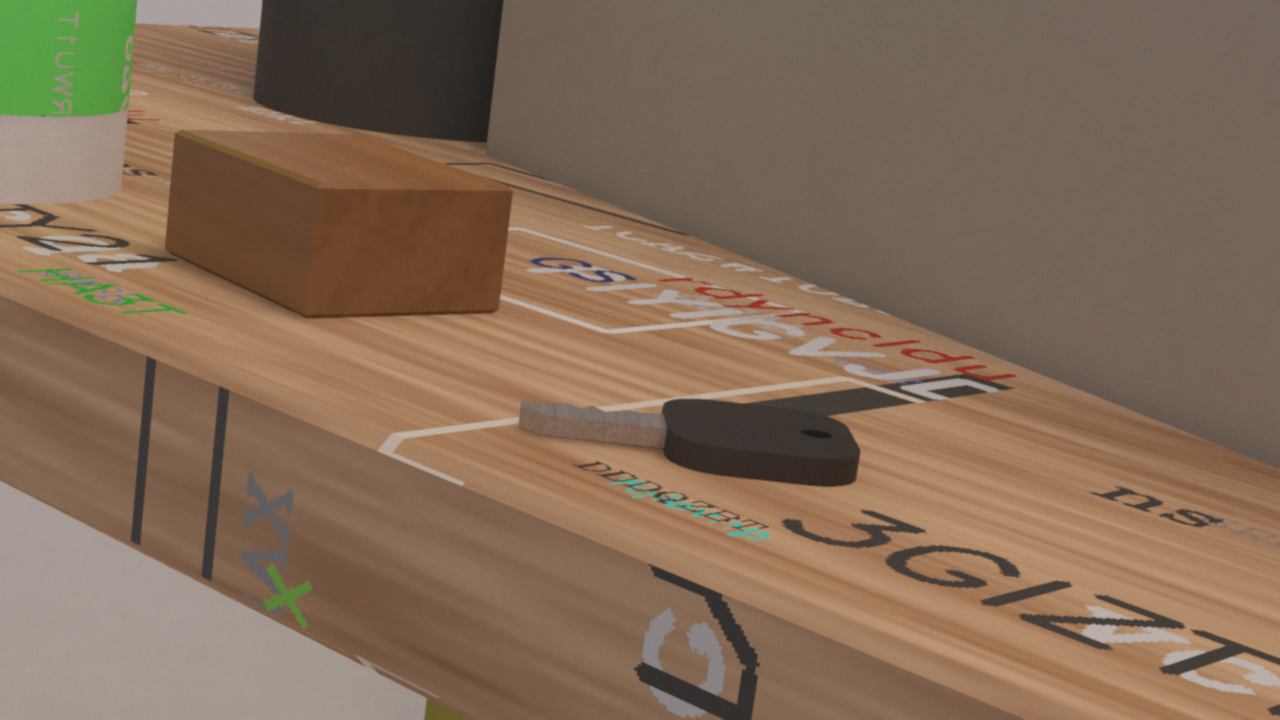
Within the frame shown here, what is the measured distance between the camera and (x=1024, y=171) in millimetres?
366

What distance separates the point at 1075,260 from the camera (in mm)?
356

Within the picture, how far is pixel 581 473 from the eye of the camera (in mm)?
272

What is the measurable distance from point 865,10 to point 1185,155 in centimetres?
8.2

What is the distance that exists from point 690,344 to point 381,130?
20.1 cm

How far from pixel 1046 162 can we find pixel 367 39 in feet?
0.701

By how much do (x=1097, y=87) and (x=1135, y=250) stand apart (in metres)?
0.026

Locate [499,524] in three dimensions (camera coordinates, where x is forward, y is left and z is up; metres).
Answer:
(0.263, 0.016, -0.019)

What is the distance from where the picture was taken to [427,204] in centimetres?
34.0

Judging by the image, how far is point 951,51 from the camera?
0.381 meters

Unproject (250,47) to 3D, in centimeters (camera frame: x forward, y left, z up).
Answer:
(67.2, 11.4, 9.1)

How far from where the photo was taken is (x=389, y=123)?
0.532 m

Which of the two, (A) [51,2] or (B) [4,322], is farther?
(A) [51,2]

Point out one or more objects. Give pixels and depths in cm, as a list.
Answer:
- block (337,224): 33.1 cm

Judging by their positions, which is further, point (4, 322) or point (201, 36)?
point (201, 36)

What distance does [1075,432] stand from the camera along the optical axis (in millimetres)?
327

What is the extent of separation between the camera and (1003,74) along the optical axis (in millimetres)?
370

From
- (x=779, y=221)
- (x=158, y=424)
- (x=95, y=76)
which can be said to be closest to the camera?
(x=158, y=424)
